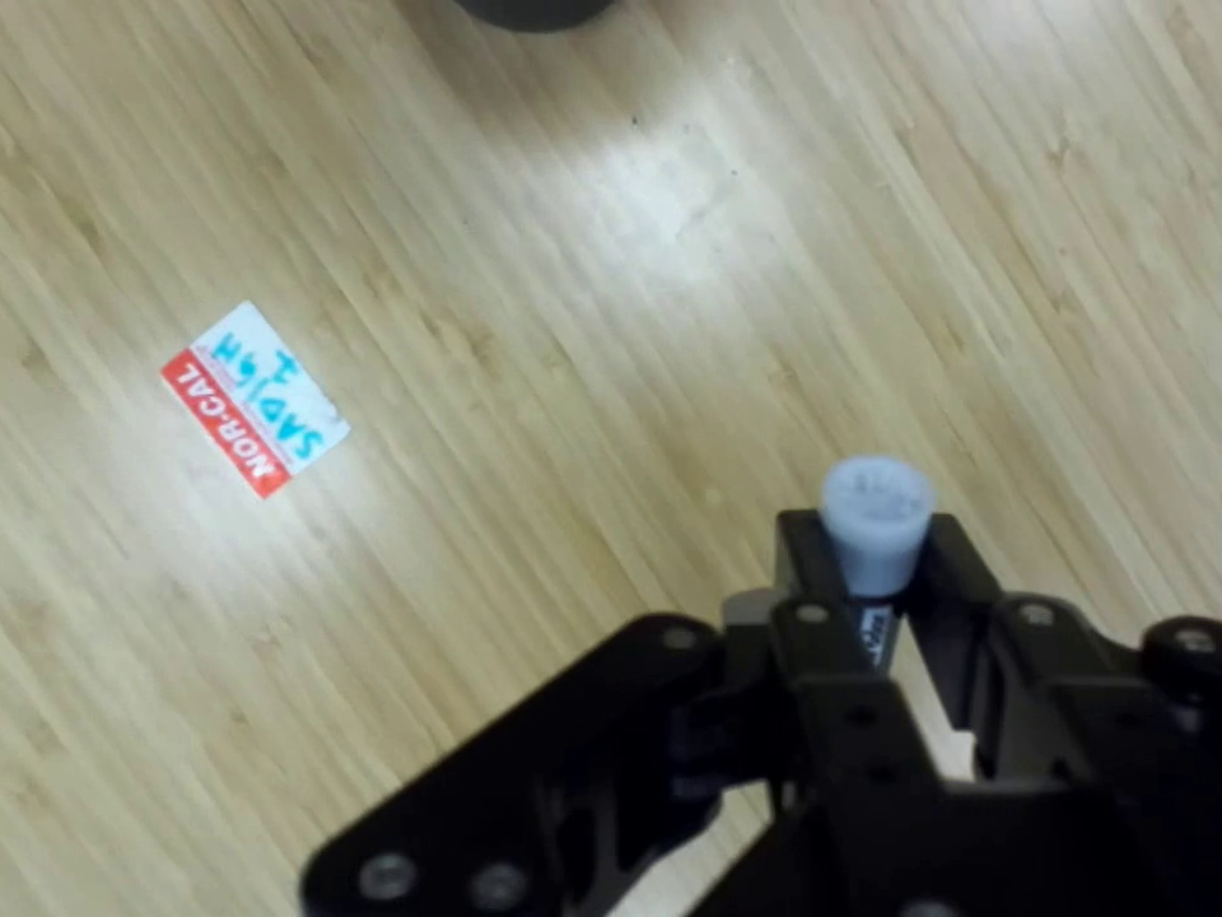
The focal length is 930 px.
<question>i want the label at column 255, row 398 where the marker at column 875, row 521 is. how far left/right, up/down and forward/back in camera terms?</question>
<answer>right 6.6 inches, down 1.2 inches and back 5.3 inches</answer>
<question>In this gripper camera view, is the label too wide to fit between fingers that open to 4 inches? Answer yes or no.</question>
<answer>no</answer>
